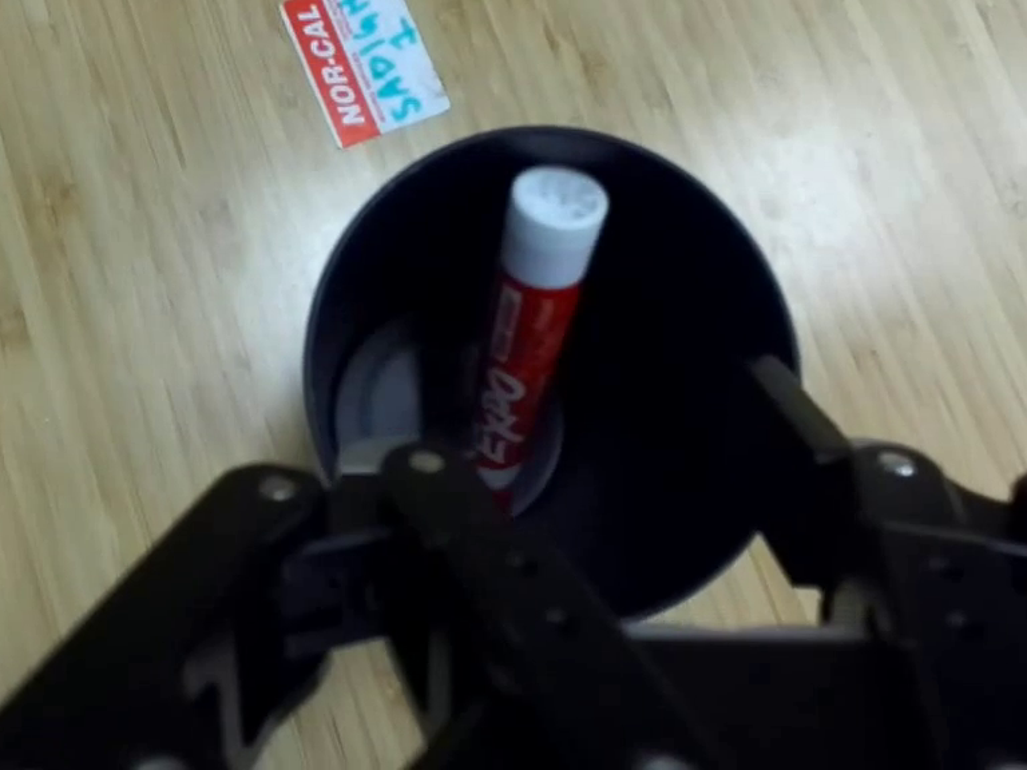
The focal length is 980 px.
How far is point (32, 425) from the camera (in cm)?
26.9
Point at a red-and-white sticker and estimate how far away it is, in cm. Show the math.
Pixel: (348, 19)
Edge pixels: (311, 80), (418, 32)
Apparent span = √((418 - 311)² + (80 - 32)²) = 117 px
Real span ≈ 3.7 cm
Depth = focal length · real span / apparent span = 980 · 3.7 / 117 = 31.0 cm
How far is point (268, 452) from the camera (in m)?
0.274
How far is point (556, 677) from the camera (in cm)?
8.0
